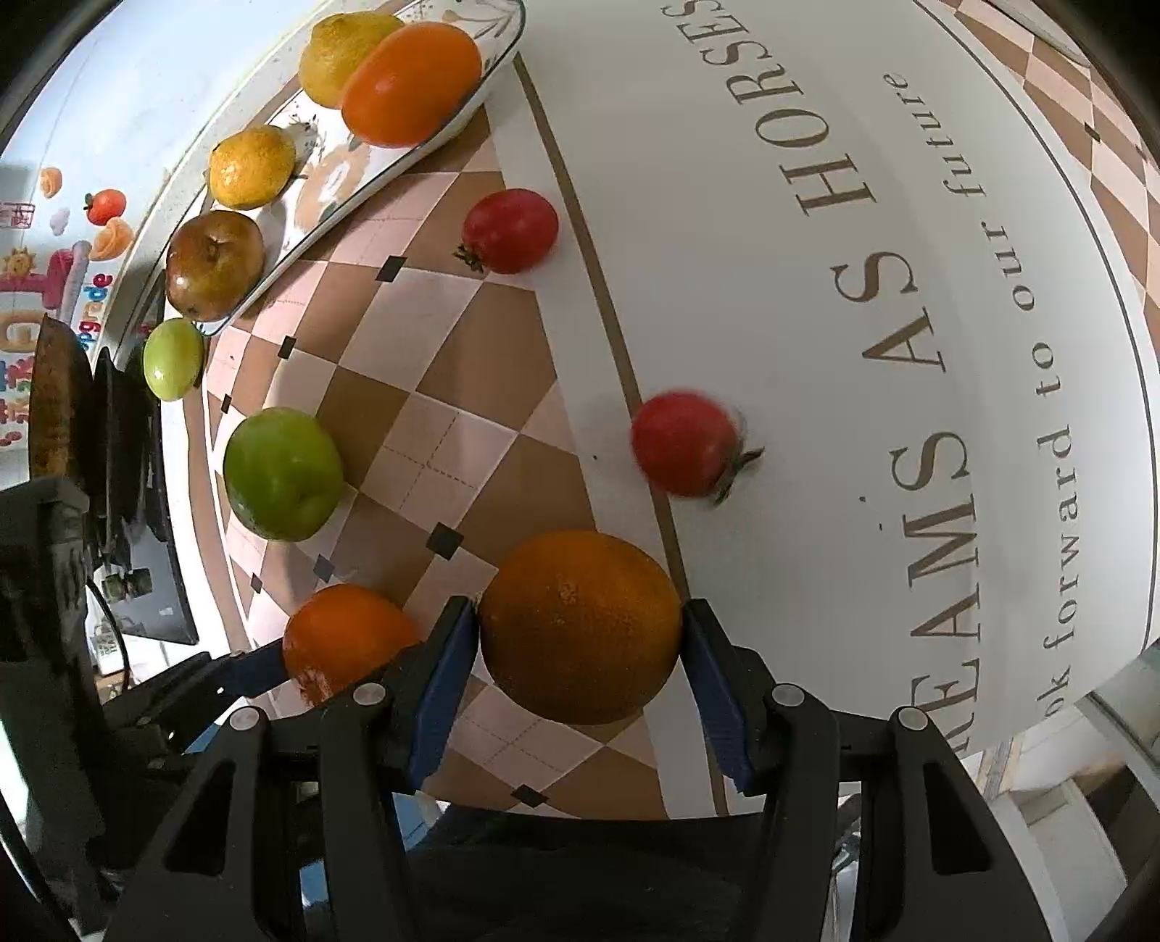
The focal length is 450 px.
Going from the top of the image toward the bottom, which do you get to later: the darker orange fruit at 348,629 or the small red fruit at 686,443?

The darker orange fruit.

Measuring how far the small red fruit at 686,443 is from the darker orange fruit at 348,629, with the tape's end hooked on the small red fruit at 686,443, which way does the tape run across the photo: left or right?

Left.

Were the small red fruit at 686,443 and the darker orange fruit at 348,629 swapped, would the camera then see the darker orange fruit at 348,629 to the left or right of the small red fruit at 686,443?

Right.

